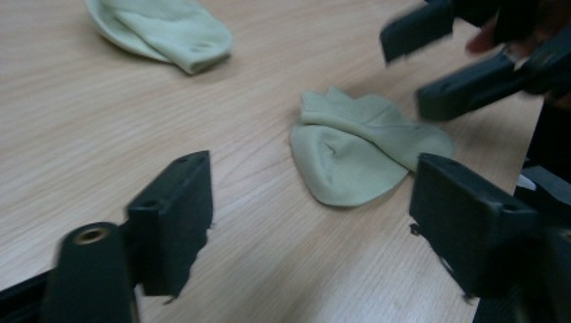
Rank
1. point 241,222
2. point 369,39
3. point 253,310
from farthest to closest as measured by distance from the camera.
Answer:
point 369,39 > point 241,222 > point 253,310

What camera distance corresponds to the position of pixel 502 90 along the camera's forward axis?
0.127 meters

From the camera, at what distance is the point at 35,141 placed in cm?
13.7

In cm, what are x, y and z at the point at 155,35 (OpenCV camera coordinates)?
(-8.9, -8.7, 19.9)

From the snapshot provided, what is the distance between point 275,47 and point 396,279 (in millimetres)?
198

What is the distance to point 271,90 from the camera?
0.207 m

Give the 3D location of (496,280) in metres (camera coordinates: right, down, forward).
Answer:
(0.046, 0.026, 0.063)

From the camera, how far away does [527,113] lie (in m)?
0.282

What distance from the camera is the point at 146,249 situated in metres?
0.065

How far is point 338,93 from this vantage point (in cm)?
21.3

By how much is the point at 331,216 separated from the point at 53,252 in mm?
118

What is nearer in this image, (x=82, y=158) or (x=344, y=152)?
(x=82, y=158)

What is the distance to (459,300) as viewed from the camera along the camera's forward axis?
5.32 inches

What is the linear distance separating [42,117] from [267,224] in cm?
12.6

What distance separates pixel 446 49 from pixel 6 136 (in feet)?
1.312

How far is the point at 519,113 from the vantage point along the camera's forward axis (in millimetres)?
278

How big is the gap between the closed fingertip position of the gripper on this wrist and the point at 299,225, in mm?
36

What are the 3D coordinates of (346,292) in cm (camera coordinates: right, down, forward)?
(2.6, 5.6, 12.5)

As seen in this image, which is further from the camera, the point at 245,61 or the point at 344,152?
the point at 245,61

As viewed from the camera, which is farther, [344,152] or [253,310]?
[344,152]

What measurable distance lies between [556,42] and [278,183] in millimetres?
133

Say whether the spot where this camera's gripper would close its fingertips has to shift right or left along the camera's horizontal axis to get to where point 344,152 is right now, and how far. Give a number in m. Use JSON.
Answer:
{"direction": "right", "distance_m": 0.025}

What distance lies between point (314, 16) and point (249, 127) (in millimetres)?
197

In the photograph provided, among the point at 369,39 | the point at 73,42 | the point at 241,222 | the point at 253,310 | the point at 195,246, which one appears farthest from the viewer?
the point at 369,39

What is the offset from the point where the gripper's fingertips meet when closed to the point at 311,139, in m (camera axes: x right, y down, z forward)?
(0.005, -0.020, 0.053)

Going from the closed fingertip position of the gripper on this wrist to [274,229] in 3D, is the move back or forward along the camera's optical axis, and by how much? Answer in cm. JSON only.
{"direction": "forward", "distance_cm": 2.3}

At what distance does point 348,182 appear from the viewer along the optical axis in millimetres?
164
